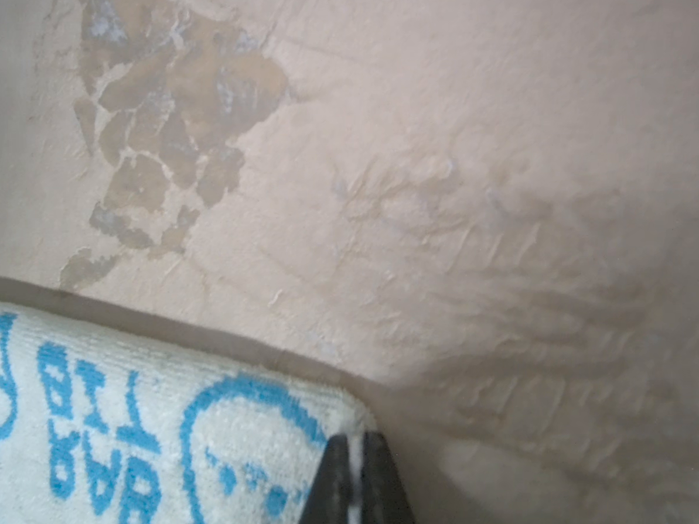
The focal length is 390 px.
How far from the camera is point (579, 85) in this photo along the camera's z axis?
8.5 cm

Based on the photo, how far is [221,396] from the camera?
115 millimetres

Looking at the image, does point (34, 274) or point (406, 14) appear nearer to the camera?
point (406, 14)

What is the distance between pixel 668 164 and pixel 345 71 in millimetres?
79

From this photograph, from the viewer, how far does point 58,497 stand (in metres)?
0.142

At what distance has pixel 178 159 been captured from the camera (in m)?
0.132

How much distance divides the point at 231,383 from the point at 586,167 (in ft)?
0.338

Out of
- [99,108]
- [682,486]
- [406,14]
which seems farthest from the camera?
[99,108]

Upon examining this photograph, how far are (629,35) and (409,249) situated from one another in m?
0.064

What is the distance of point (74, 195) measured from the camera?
153mm

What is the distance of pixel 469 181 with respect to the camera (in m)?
0.094

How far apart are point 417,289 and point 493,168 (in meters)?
0.033

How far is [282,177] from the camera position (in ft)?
0.379

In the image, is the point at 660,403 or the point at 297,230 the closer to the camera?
the point at 660,403

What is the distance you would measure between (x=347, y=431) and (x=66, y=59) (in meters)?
0.174

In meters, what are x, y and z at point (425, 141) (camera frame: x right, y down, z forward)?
(0.019, -0.029, 0.098)

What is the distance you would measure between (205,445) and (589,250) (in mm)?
110

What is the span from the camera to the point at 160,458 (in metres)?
0.123

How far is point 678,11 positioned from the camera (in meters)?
0.078

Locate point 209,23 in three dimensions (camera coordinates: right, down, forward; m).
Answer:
(-0.047, -0.075, 0.129)

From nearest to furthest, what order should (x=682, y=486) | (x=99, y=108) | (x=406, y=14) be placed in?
(x=682, y=486), (x=406, y=14), (x=99, y=108)

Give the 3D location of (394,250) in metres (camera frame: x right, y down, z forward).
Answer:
(0.012, -0.003, 0.101)
